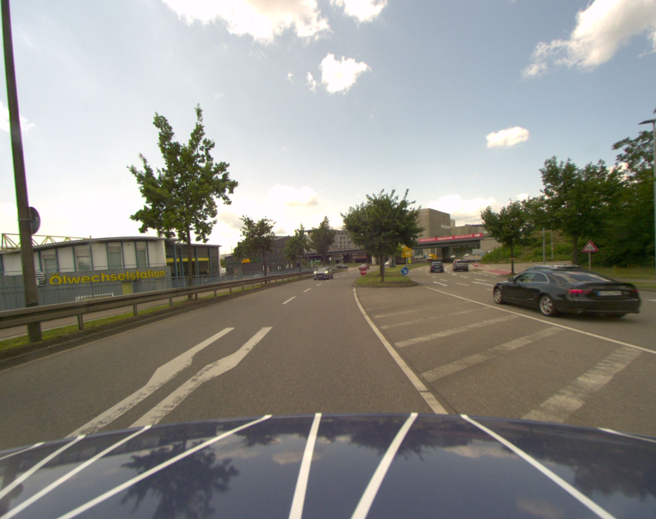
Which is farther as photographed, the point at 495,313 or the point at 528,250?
the point at 528,250

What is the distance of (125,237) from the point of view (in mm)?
26099

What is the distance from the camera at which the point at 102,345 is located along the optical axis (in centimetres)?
640

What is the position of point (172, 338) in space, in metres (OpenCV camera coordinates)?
(-3.90, 1.98, 6.88)

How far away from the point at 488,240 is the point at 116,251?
8001 cm

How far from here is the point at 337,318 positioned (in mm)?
9044

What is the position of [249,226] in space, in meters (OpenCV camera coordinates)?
(-7.02, -2.85, 25.13)

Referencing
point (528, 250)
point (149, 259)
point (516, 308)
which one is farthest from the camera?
point (528, 250)

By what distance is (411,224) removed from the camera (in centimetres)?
2166

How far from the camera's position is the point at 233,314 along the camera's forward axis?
10526mm

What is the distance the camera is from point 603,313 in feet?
21.0

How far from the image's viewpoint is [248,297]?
1637 cm

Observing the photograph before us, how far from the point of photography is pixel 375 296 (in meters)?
15.2

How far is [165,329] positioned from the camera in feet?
26.4

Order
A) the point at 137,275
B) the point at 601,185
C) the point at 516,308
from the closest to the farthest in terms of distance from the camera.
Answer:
the point at 516,308 → the point at 601,185 → the point at 137,275

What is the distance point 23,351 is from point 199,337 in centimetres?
338

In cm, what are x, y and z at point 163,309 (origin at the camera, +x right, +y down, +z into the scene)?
(-686, 208, 1147)

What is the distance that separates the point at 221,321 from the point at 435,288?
14.8 metres

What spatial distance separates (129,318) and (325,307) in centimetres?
710

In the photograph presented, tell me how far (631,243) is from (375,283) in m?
23.3

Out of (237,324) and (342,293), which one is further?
(342,293)

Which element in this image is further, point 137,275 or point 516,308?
point 137,275

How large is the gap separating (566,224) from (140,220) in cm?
2640
